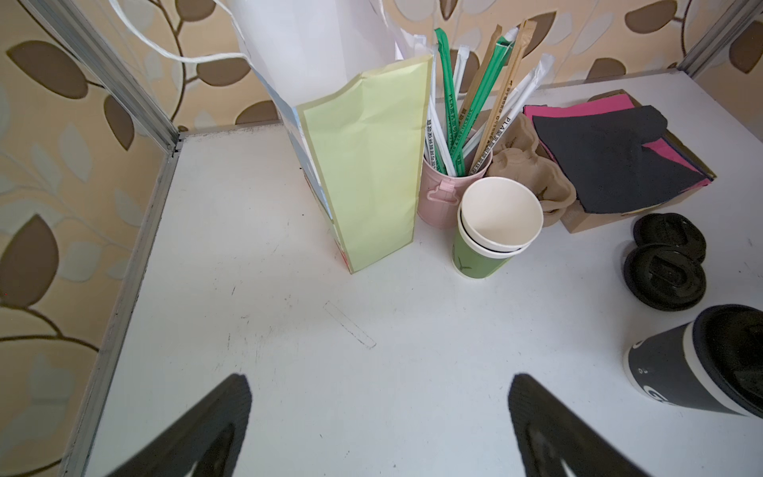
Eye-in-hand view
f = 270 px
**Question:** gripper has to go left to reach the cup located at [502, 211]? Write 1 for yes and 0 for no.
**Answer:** 0

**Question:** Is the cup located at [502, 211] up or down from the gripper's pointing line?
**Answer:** Down.

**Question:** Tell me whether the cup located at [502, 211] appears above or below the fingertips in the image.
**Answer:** Above.

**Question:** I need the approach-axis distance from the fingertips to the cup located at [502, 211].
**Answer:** 235 mm.

